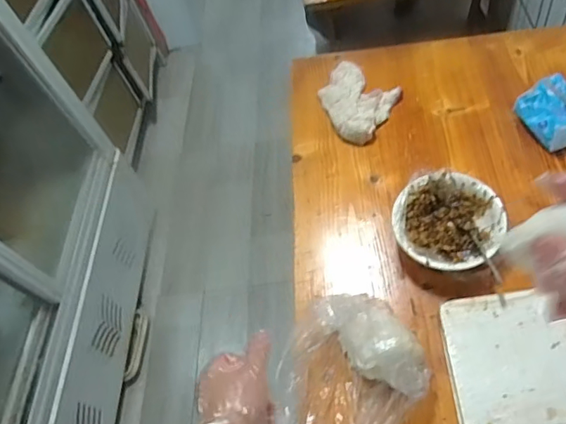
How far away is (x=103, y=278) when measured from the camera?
140.3cm

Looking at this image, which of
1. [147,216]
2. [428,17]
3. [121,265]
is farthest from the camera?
[428,17]

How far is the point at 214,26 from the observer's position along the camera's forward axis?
7.576 feet

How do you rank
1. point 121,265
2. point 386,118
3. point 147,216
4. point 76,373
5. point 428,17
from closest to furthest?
1. point 386,118
2. point 76,373
3. point 121,265
4. point 147,216
5. point 428,17

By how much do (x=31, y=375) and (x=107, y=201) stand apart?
0.497 m

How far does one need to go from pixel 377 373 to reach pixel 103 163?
1.083 meters

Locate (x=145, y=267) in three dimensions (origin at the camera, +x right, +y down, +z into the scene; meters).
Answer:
(-0.414, 0.168, 1.625)

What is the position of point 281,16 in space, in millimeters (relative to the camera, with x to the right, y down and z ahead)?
(0, -882, 2199)

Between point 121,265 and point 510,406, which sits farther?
point 121,265

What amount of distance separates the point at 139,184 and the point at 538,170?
1.263 meters

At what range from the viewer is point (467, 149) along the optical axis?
0.855 metres

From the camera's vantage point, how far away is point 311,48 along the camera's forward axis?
6.922ft

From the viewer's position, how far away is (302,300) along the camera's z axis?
0.767 meters

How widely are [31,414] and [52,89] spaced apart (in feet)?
2.385

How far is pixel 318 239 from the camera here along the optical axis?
82.2cm

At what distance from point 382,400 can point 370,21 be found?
6.199 ft

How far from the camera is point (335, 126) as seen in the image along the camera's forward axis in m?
0.919

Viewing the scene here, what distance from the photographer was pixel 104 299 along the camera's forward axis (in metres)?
1.395

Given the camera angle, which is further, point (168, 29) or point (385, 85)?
point (168, 29)

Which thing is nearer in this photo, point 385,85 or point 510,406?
point 510,406

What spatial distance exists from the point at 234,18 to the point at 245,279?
1.310 m

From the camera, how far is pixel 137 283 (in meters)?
1.575

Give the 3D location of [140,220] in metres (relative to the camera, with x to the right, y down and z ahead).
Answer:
(-0.438, 0.022, 1.653)
